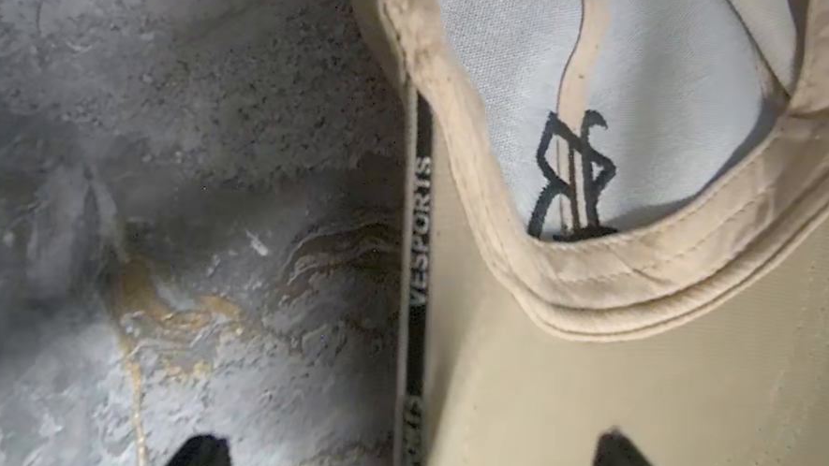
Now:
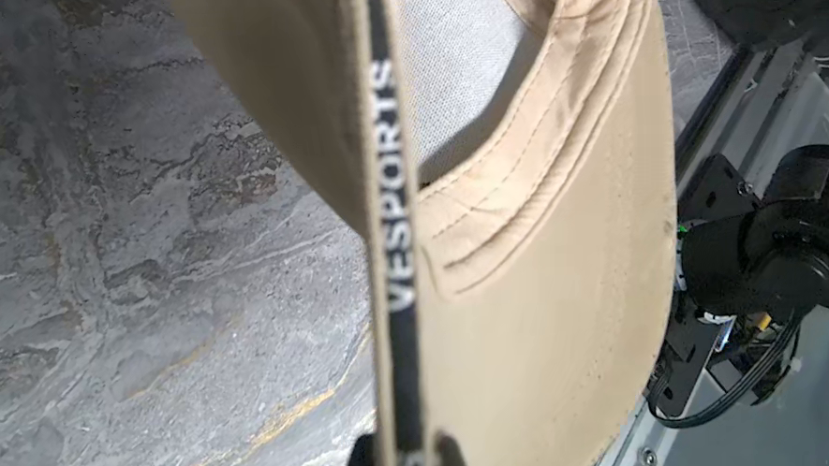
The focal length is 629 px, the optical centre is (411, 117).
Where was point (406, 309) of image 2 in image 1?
moved
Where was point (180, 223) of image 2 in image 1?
out of view
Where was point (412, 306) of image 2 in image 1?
moved
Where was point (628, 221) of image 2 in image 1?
moved
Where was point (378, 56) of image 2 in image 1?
moved
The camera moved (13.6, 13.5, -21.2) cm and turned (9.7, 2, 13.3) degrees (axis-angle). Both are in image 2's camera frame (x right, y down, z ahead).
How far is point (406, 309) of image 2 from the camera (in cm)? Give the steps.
In image 1: it moved, so can't triangulate
Depth ~ 6.4 cm
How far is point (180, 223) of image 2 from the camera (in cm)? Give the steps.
In image 1: out of view, so can't triangulate
Depth ~ 33.1 cm
